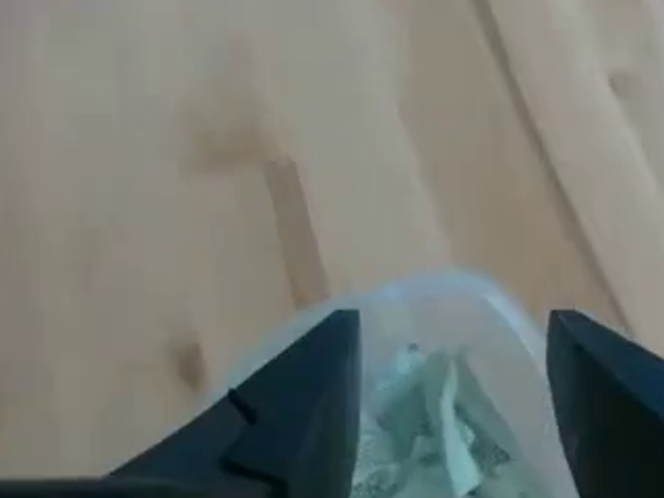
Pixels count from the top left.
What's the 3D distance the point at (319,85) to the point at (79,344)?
The distance is about 4.9 inches.
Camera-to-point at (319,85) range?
That's 10.3 inches.
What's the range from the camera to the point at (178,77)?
10.3 inches from the camera.
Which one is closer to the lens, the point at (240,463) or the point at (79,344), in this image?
The point at (240,463) is nearer the lens.
